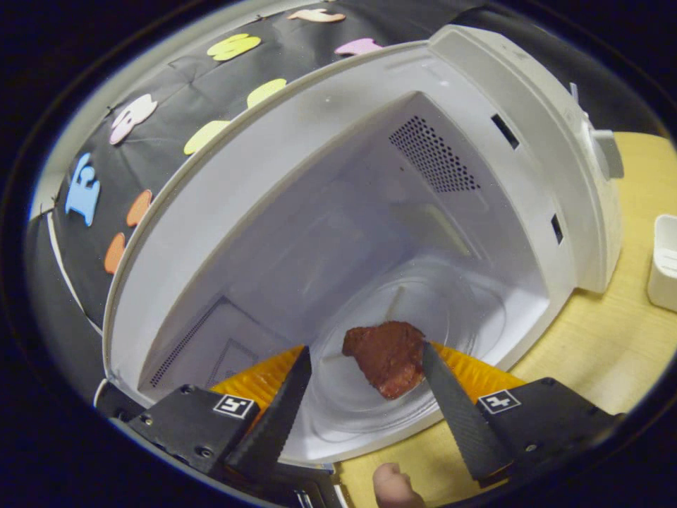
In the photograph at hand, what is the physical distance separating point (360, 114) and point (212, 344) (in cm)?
31.0

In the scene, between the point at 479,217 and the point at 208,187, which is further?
the point at 479,217

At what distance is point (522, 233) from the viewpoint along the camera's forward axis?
102 mm

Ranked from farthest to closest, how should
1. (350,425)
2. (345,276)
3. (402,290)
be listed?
(345,276)
(402,290)
(350,425)

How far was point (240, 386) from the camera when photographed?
3.33 inches

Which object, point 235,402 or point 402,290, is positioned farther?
point 402,290

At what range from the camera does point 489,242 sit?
141 millimetres

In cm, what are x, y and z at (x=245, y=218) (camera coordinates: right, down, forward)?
(-3.4, -1.5, 7.8)

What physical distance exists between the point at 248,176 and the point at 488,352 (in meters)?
0.193

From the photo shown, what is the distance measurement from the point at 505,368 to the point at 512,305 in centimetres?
6.1

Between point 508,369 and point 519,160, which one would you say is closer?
point 519,160

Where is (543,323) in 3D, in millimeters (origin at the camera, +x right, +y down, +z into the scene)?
(163, 63, 117)

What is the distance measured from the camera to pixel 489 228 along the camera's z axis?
0.423ft

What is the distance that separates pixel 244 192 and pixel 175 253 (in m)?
0.040

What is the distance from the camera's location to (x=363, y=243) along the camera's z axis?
0.350 metres

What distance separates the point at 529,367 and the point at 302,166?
0.760 ft

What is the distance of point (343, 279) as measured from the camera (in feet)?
1.167

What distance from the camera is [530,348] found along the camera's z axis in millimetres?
129

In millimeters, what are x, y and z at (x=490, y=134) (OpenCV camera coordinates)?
(76, -71, 81)

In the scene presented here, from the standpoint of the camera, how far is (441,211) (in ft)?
0.560

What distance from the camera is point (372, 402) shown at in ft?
0.539

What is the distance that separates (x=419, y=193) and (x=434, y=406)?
19.7 centimetres

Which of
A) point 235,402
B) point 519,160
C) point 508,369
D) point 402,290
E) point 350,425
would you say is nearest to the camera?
point 235,402
